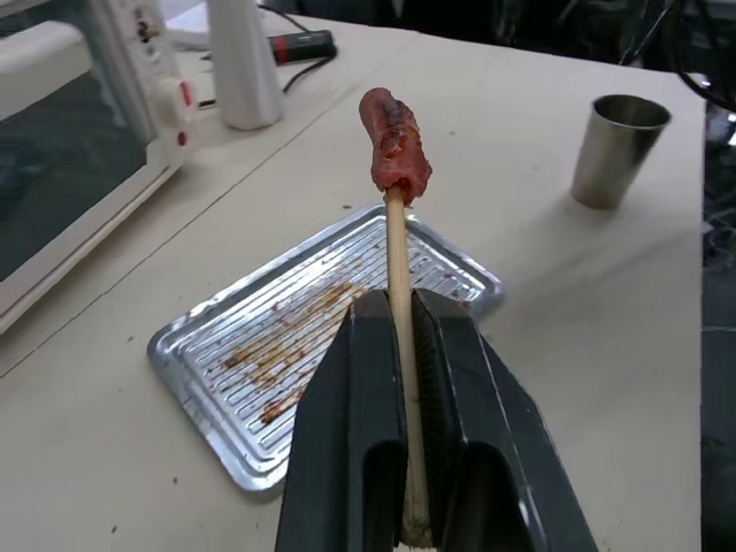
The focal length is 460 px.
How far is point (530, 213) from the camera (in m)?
0.383
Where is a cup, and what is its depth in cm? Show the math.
Position in the image: (604, 152)
Endpoints: (577, 201), (639, 98)
Span in the image = sqrt((639 - 577)^2 + (201 - 98)^2) = 120 px
Actual span: about 9.6 cm
Distance = focal length * actual span / span in the image = 460 * 9.6 / 120 = 36.8 cm
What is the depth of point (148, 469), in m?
0.250
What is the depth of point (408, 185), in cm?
13.6
